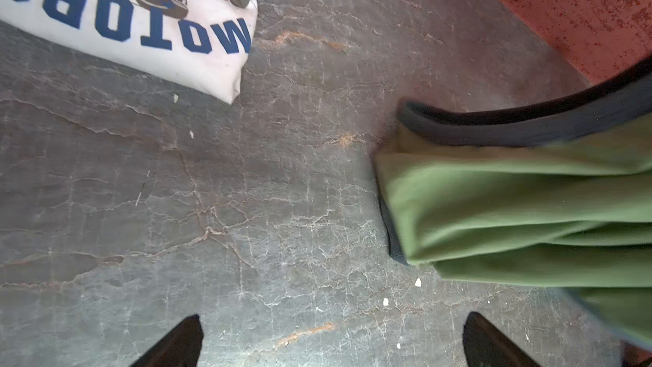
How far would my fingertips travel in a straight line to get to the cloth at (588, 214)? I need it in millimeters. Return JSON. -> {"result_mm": 184}
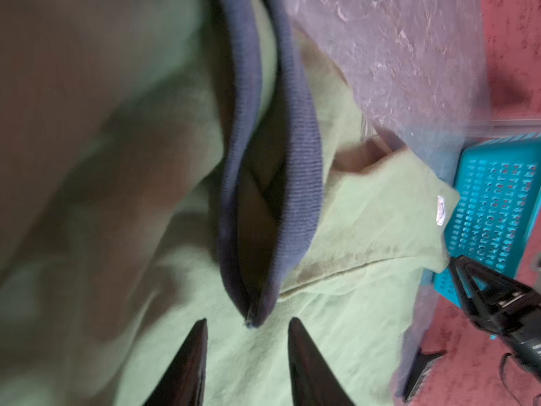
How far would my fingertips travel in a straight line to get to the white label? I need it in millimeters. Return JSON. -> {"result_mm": 355}
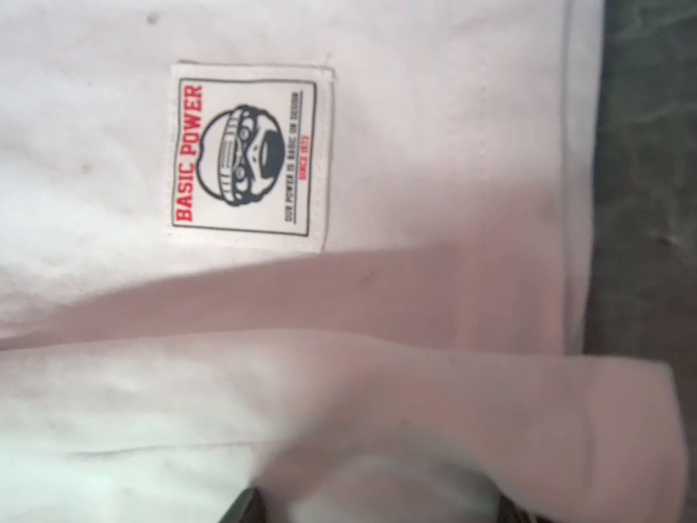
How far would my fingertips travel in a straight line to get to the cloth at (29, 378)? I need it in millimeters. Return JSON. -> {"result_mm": 76}
